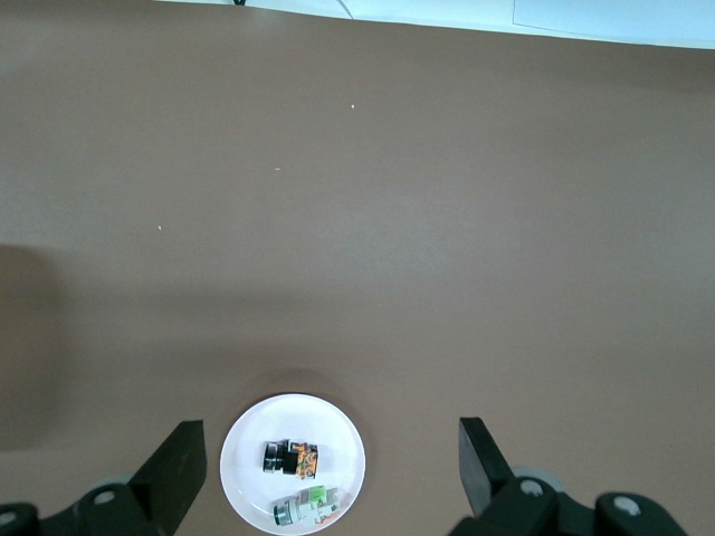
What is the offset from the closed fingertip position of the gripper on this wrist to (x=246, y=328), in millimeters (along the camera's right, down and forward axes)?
(-136, 17, 394)

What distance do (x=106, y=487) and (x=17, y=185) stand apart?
584mm

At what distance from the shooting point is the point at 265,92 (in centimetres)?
55.4

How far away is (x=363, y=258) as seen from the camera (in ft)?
1.860

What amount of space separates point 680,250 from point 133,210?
739 millimetres

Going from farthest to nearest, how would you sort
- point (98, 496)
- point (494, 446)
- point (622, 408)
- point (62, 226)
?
point (622, 408) > point (62, 226) > point (494, 446) > point (98, 496)

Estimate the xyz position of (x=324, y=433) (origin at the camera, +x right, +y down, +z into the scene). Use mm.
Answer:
(-46, 214, 563)

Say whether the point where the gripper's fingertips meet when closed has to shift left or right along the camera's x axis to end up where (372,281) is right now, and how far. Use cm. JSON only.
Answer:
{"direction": "right", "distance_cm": 2.7}

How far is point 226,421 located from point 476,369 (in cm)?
33.7

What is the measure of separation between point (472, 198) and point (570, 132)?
0.541 ft

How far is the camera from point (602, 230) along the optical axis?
589 mm

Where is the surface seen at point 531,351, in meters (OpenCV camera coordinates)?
(0.232, 0.111, 0.585)

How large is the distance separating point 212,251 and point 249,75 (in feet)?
0.760

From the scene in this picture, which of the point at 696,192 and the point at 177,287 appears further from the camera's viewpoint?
the point at 696,192

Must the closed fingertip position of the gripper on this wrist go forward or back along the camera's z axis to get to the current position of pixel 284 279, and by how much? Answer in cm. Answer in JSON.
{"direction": "forward", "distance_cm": 39.7}

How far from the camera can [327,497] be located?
554mm

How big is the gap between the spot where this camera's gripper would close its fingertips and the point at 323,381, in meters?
0.414

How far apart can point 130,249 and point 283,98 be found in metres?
0.274

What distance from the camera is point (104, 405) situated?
54.6 cm

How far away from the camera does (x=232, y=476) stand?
553 mm

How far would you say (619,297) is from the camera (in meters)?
0.593

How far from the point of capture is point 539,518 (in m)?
0.093

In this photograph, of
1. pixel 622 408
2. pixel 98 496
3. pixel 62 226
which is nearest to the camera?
pixel 98 496

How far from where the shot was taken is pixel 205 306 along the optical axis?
0.554 m

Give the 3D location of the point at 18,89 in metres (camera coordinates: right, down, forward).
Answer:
(-0.424, -0.224, 0.533)
